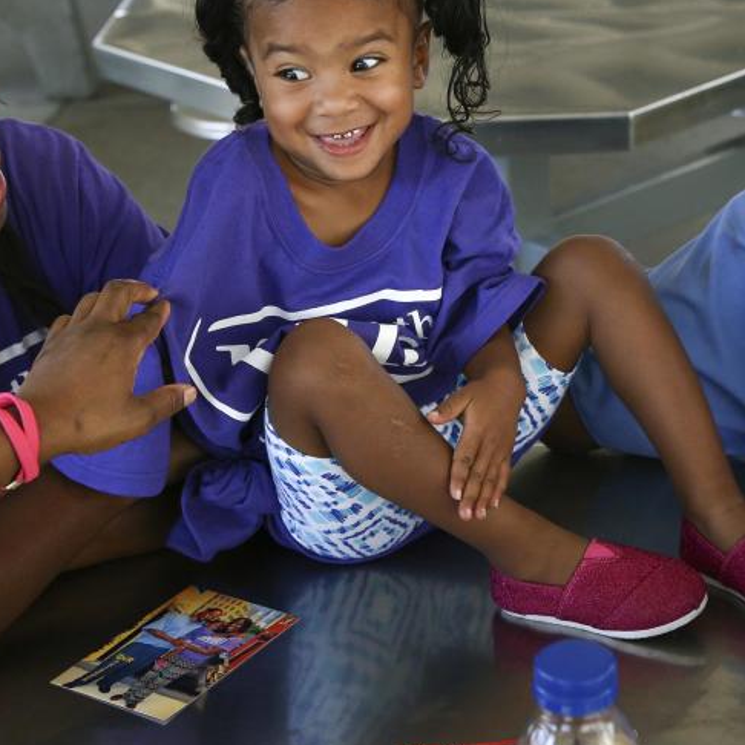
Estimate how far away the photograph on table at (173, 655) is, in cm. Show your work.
Endpoints: (52, 683), (296, 620)
Real size ≈ 25.5 cm
Size in the image = √((296 − 52)² + (683 − 620)²) = 252 px
Focal length ≈ 1560 px
Distance from the camera = focal length × real size / size in the image = 1560 × 25.5 / 252 = 157.9 cm
